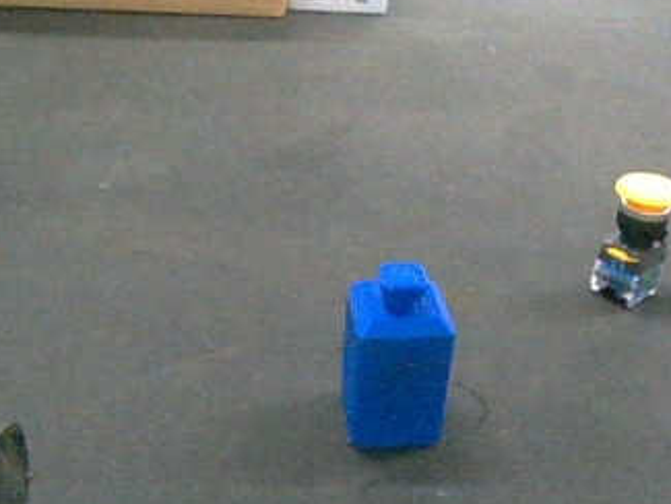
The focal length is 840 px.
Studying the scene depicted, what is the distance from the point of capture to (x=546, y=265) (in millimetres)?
583

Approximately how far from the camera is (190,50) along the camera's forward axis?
3.293 ft

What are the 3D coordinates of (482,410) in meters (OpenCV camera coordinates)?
(0.077, 0.085, 0.445)

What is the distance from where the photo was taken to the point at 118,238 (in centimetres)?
59.4

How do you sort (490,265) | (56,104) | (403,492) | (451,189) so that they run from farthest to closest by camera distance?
(56,104) → (451,189) → (490,265) → (403,492)

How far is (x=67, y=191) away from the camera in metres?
0.661

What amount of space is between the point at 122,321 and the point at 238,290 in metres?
0.078

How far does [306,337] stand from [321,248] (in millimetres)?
112

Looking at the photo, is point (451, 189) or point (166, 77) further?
point (166, 77)

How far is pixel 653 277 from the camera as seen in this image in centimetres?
54.2

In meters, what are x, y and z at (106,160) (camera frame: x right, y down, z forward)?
(-0.197, -0.079, 0.715)

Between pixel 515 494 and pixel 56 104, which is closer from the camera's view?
pixel 515 494

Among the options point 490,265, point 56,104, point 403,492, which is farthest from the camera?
point 56,104

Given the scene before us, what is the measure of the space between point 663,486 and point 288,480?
18.0cm

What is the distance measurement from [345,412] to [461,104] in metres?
0.523

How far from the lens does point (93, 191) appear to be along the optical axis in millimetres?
663

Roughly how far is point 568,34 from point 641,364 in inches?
30.49

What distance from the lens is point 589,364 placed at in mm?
484

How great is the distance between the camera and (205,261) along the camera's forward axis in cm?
57.1

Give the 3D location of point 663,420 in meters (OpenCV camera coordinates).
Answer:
(0.173, 0.090, 0.445)

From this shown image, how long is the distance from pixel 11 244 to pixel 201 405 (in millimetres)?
230

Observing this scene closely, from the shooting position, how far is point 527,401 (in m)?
0.452

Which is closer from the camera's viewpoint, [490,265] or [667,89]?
[490,265]
